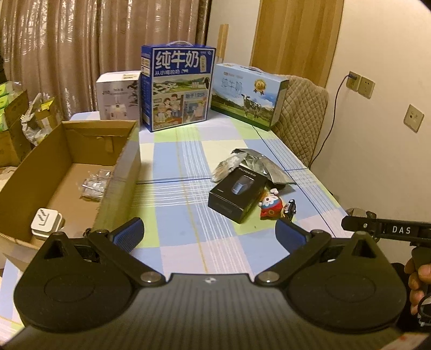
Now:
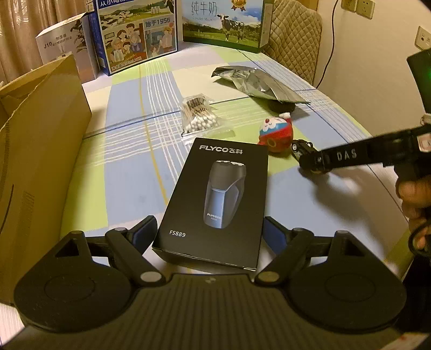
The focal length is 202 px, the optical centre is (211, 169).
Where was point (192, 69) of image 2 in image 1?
[216, 142]
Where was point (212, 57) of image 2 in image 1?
[232, 132]
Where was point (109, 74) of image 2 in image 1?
[151, 131]
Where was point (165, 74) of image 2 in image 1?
[196, 143]
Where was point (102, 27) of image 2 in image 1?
[153, 93]
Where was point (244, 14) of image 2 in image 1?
[262, 98]
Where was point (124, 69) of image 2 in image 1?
[163, 129]
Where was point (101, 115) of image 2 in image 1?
[149, 168]
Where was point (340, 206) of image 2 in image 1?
hidden
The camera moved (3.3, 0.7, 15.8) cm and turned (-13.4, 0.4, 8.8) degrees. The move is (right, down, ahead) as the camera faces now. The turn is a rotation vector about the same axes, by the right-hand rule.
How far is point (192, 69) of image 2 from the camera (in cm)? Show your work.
Same point in image 1: (216, 142)
Lens distortion: too large to triangulate
Depth ≈ 43.0 cm
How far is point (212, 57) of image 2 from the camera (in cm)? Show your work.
Same point in image 1: (232, 132)
Lens distortion: too large to triangulate
Depth ≈ 48.2 cm
